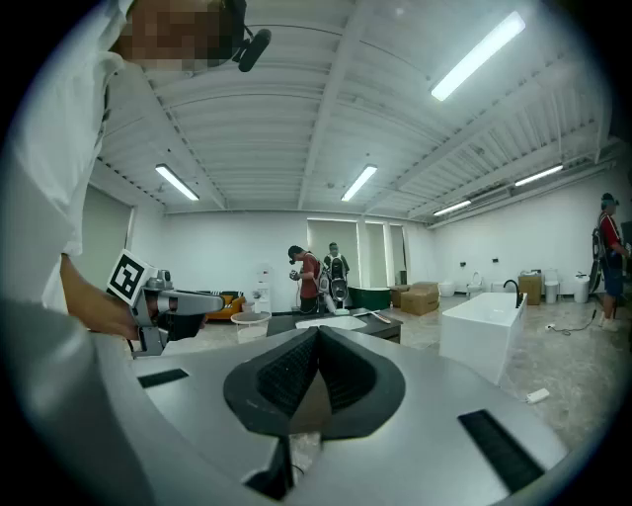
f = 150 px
distance from camera to pixel 253,215?
Answer: 12 ft.
Please estimate how far pixel 253,215 lies from pixel 355,278.
Answer: 11 ft.
which is nearer, pixel 339,216 or pixel 415,291
Answer: Pixel 415,291.
Tell me: pixel 237,302 or pixel 355,278, which is nearer the camera?
Answer: Pixel 237,302.
Tell me the distance from the viewpoint to pixel 425,251.
Answer: 16 ft.
